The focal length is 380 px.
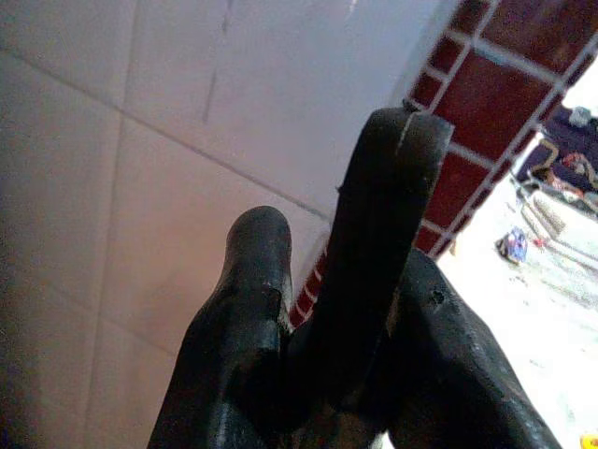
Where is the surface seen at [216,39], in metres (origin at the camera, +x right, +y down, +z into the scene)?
(-0.052, -0.110, 0.229)

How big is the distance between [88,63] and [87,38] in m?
0.016

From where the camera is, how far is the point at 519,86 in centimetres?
20.5

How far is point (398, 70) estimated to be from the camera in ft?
0.688

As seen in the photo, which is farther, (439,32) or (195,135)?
(195,135)

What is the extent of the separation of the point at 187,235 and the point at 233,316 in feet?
0.861

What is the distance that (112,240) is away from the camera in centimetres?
34.1

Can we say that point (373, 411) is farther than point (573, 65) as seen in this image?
No

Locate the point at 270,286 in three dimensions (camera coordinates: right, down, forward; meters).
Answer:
(-0.006, 0.012, 0.070)

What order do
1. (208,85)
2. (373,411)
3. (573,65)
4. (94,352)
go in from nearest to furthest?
1. (373,411)
2. (573,65)
3. (208,85)
4. (94,352)

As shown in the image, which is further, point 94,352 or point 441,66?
point 94,352

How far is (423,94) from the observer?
0.217 metres

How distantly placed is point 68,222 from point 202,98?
0.192 m

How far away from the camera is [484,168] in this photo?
0.227 m

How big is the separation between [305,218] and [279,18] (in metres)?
0.126

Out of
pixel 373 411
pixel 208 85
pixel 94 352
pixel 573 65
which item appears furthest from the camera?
pixel 94 352

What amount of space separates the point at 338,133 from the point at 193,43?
10.4 centimetres

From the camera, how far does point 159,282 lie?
1.137 ft

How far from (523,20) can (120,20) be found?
0.760 feet

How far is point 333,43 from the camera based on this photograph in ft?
0.689

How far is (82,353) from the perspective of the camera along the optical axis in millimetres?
439

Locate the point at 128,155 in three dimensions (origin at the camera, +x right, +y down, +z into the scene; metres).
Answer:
(-0.132, -0.052, 0.291)

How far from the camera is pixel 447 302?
0.066 metres
